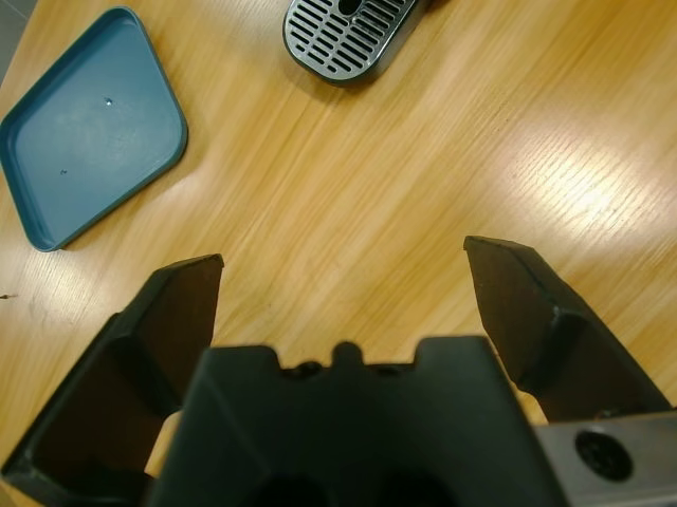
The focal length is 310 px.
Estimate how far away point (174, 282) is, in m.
0.089
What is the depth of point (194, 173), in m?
0.293
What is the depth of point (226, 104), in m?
0.279
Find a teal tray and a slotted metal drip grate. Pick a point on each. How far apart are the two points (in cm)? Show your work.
Teal tray: pixel (93, 127), depth ≈ 31.7 cm
Slotted metal drip grate: pixel (344, 37), depth ≈ 22.5 cm
Gap across the image ≈ 25.8 cm
Depth gap = 31.7 - 22.5 = 9.2 cm
Straight-line distance = √(gap across the image² + depth gap²) = √(25.8² + 9.2²) = 27.4 cm
